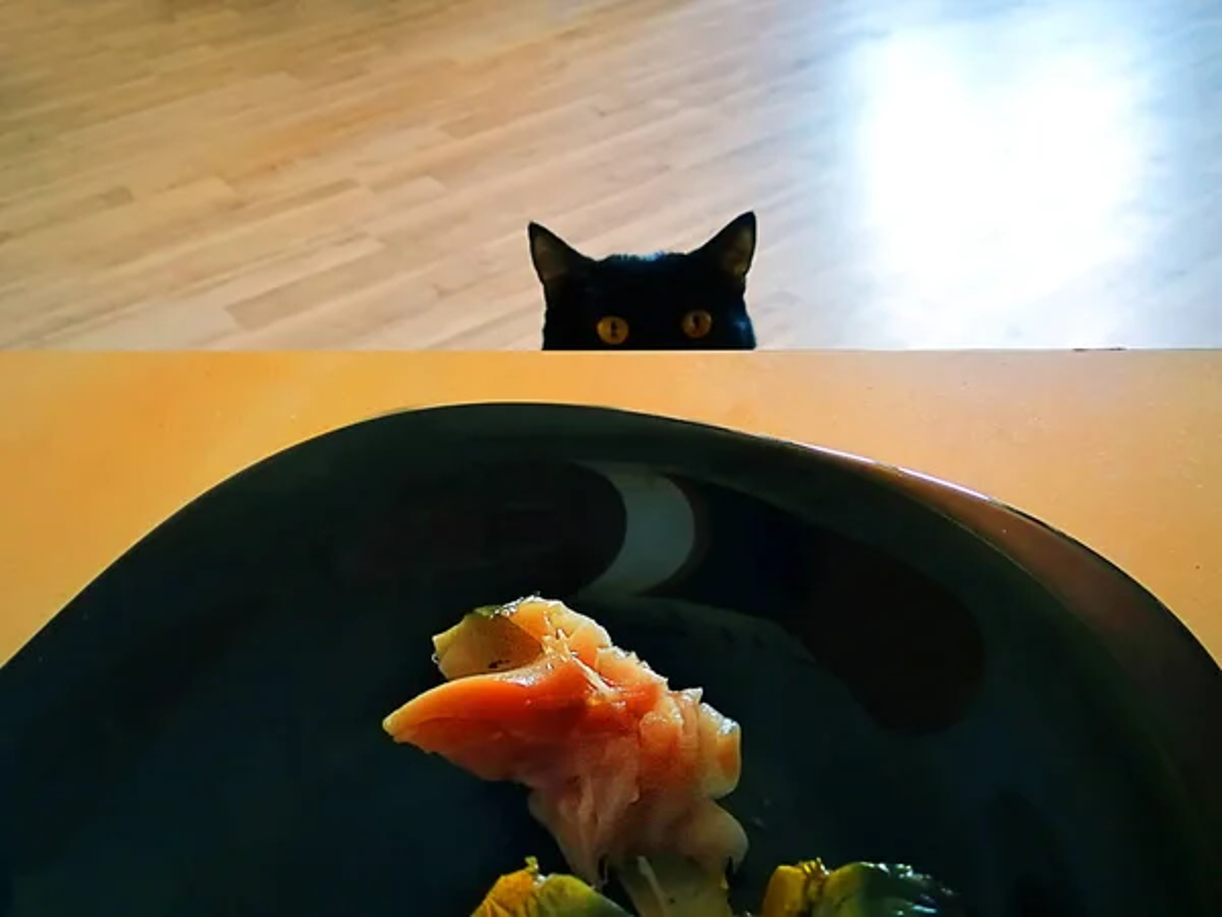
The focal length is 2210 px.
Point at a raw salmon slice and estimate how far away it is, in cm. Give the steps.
Pixel: (583, 740)
Opposite edges: (436, 646), (746, 842)
Apparent span = √((746 − 436)² + (842 − 646)²) = 367 px
Real span ≈ 7.0 cm
Depth = focal length × real span / apparent span = 2210 × 7.0 / 367 = 42.2 cm
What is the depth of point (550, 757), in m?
0.425
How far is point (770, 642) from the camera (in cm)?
44.6
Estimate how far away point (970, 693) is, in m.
0.423
